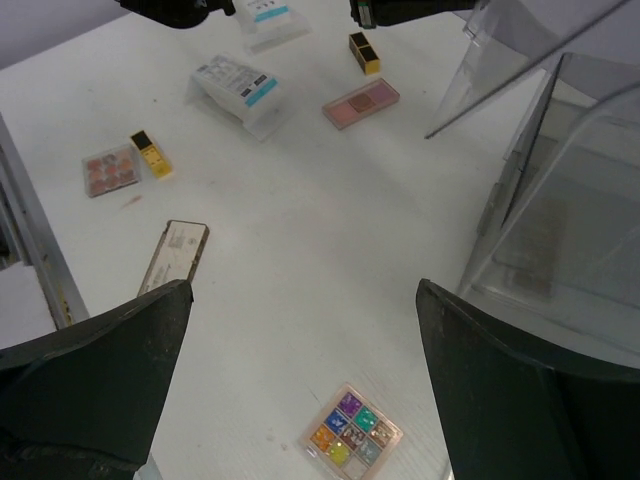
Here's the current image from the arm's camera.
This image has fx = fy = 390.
Operator: distance gripper fingertips→the square glitter palette located at 352,437?
Robot: Something like 10.4in.
